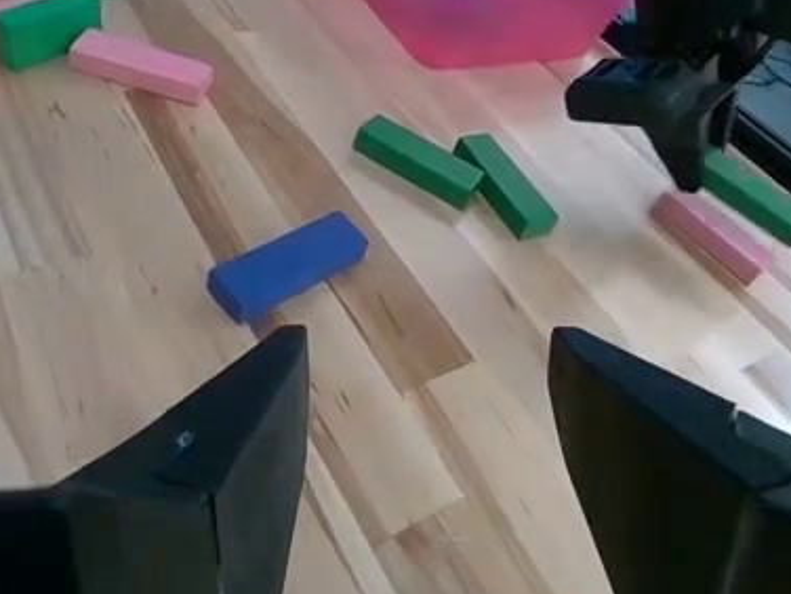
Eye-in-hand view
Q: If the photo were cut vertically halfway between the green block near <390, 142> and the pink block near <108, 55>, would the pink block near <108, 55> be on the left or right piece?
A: left
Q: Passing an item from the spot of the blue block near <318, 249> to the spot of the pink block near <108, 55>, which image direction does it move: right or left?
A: left
